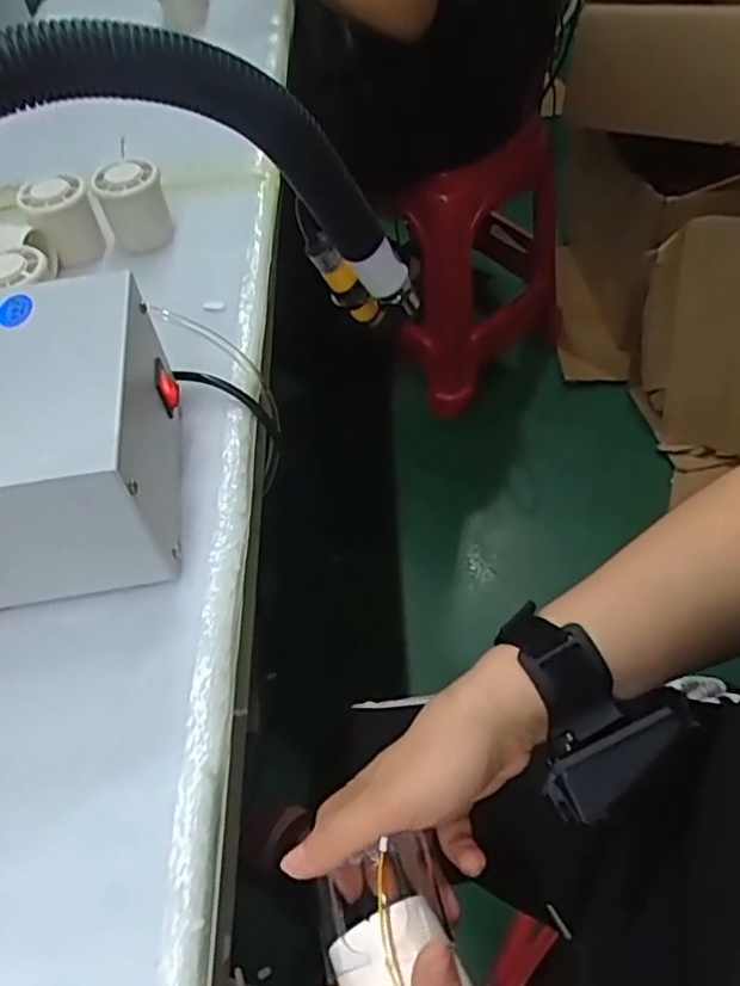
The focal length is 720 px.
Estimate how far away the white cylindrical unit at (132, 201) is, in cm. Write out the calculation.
Opposite edges: (121, 160), (146, 253)
Real span ≈ 7.9 cm
Apparent span = √((146 - 121)² + (253 - 160)²) = 96 px
Distance = focal length · real span / apparent span = 720 · 7.9 / 96 = 59.2 cm
